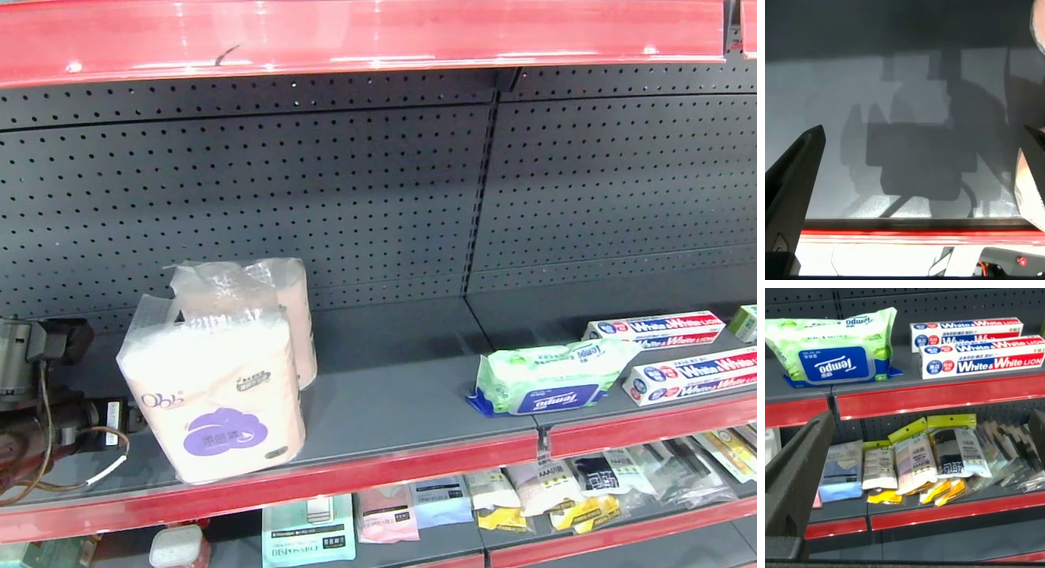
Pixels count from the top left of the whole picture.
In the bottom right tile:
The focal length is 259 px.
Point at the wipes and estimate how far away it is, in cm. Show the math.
Position in the image: (830, 346)
Edge pixels: (773, 352), (891, 344)
Apparent size = √((891 − 773)² + (352 − 344)²) = 118 px
True size ≈ 16.7 cm
Distance from the camera = focal length × true size / apparent size = 259 × 16.7 / 118 = 36.7 cm
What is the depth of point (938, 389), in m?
0.411
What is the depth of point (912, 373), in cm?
43.5
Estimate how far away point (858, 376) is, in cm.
40.4
